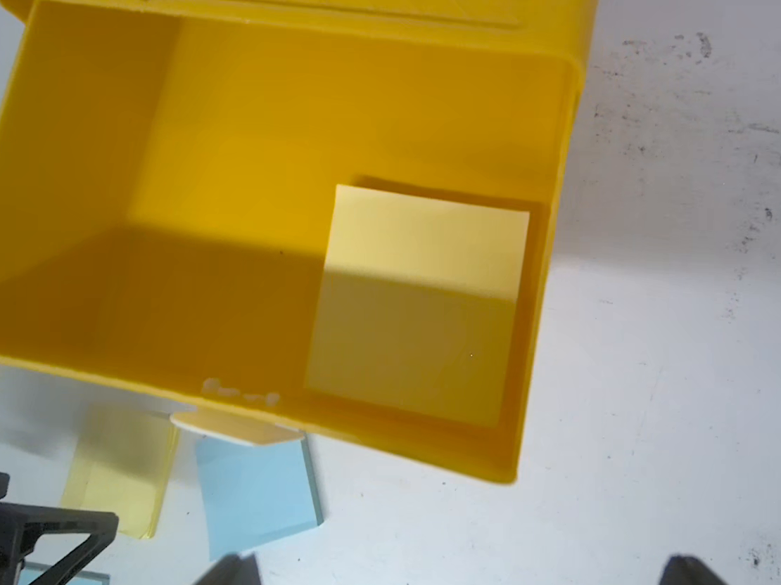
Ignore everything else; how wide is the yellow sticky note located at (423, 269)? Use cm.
7.5 centimetres
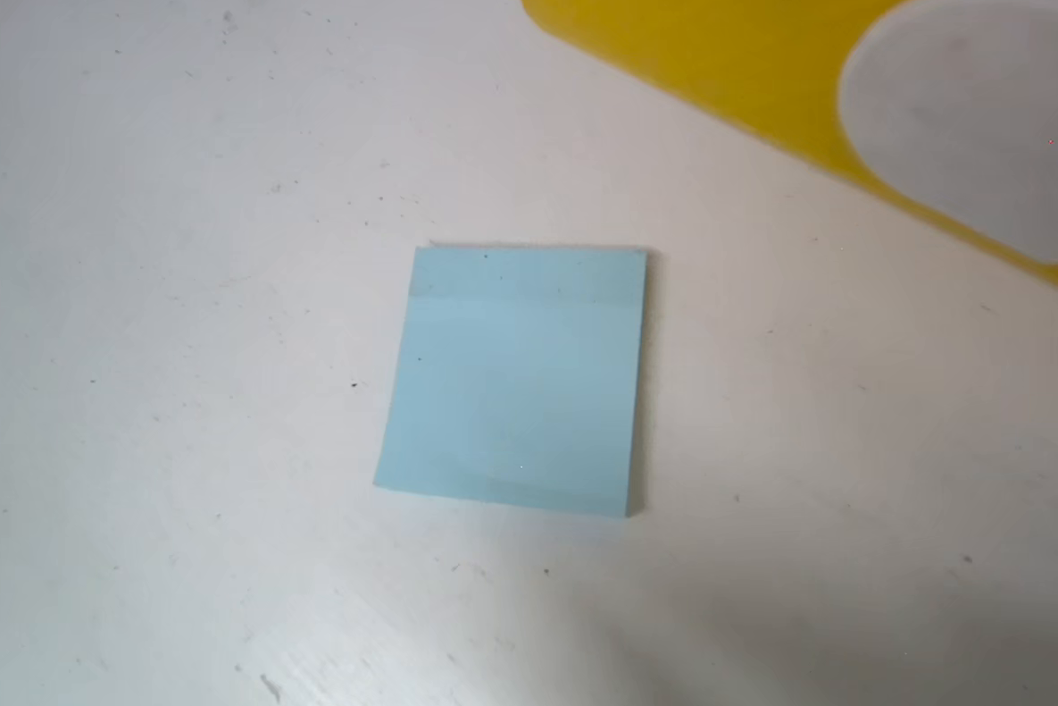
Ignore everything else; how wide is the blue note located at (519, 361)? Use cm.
7.7 centimetres
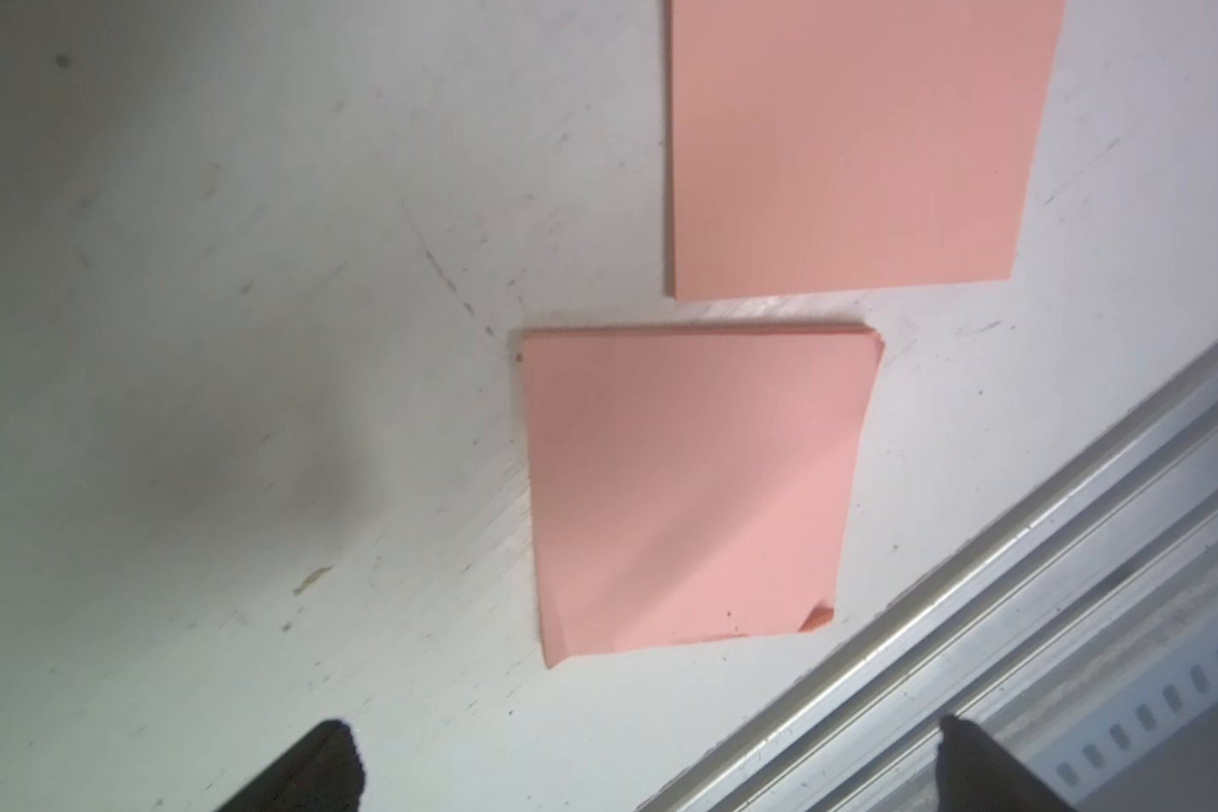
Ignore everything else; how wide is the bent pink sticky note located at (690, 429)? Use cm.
7.8 centimetres
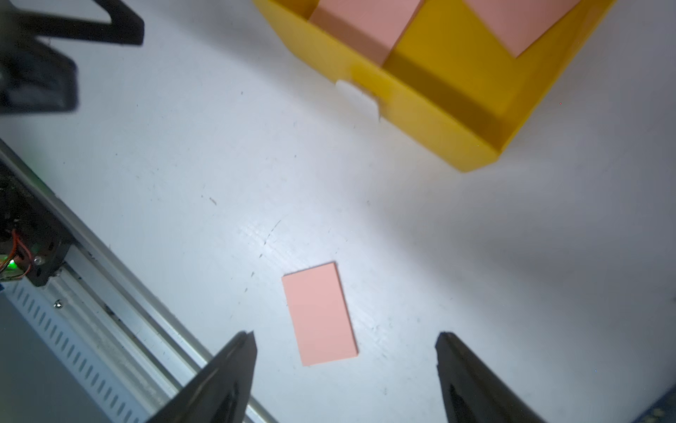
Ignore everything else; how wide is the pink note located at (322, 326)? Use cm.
5.1 centimetres
